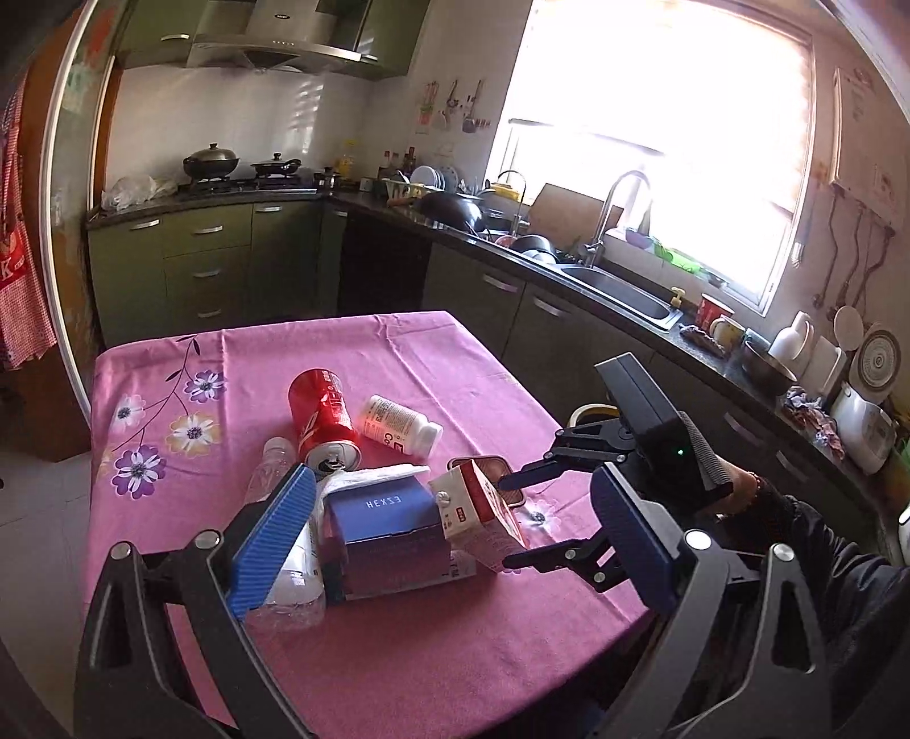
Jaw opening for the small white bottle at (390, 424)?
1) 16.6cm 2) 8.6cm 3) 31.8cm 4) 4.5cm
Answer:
4
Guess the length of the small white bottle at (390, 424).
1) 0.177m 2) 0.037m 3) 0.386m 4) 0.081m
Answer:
4
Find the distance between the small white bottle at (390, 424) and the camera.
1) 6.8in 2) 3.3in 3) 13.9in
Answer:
3
